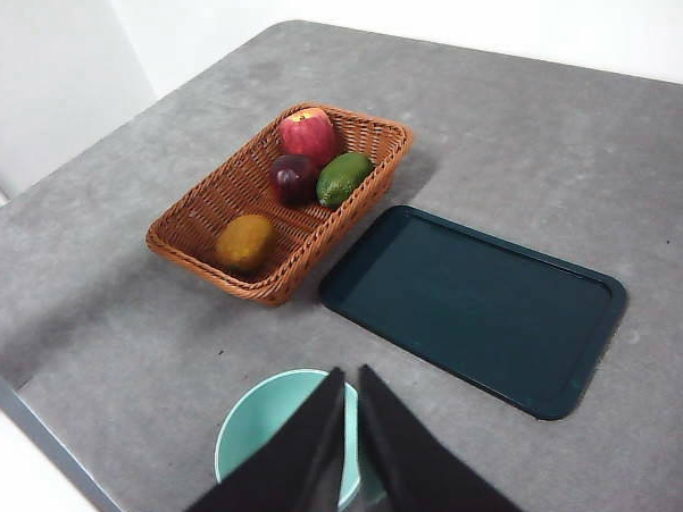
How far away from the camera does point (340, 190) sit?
1.891 ft

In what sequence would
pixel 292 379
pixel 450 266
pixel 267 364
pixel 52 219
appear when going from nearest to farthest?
pixel 292 379
pixel 267 364
pixel 450 266
pixel 52 219

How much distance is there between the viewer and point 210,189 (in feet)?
2.01

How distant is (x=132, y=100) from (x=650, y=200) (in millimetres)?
1389

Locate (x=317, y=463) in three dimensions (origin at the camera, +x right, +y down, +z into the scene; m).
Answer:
(-0.004, 0.033, 0.080)

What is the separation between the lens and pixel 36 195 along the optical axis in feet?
2.52

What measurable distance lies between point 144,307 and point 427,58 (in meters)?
0.58

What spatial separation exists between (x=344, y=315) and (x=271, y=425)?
0.444 feet

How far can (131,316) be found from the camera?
57.5 cm

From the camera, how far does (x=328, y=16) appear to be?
978 millimetres

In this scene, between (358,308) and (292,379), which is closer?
(292,379)

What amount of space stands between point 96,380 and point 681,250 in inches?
23.42

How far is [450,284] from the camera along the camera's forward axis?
1.698ft

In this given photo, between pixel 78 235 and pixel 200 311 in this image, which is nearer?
pixel 200 311

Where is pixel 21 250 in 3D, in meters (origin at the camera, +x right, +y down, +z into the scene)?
(-0.425, -0.007, 0.689)

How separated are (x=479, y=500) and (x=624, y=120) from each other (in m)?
0.69

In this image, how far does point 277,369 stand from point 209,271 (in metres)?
0.12

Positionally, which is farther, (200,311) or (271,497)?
(200,311)

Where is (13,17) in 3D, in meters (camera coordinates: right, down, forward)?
(-0.781, -0.568, 1.231)

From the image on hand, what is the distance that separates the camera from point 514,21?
76.3cm

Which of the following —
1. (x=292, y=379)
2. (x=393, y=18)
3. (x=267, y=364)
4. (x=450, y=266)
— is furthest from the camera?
(x=393, y=18)

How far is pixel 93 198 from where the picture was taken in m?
0.74

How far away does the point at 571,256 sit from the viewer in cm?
51.8
